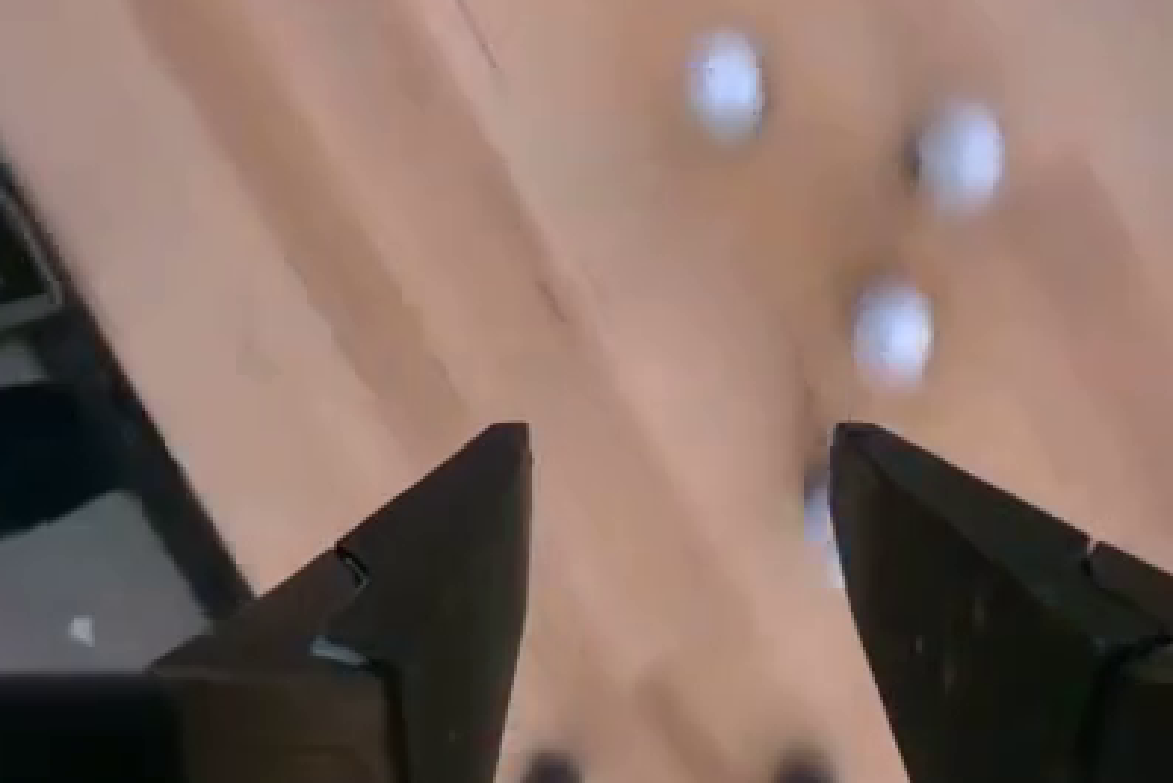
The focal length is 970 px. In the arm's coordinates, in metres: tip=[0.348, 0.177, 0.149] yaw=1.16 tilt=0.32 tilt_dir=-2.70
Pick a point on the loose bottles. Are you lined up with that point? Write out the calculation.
Loose bottles: at (893, 332)
Where the gripper would land: (790, 297)
Error right in the picture: about 0.025 m
Error up in the picture: about -0.001 m
Picture right, in the arm's axes = (cos(yaw), sin(yaw)) = (cos(1.16), sin(1.16)) = (0.399, 0.917)
Picture up, in the arm's axes = (-sin(yaw), cos(yaw)) = (-0.917, 0.399)
Move = error right * picture right + error up * picture up = 0.025 * (0.399, 0.917) + (-0.001) * (-0.917, 0.399) = (0.011, 0.023) m
Goal = tip + move = (0.348, 0.177) + (0.011, 0.023) = (0.359, 0.200) m
Length of the move = sqrt(0.011^2 + 0.023^2) = 0.025 m
Lined up (within 0.02 m)? 0.025 >= 0.02, so no
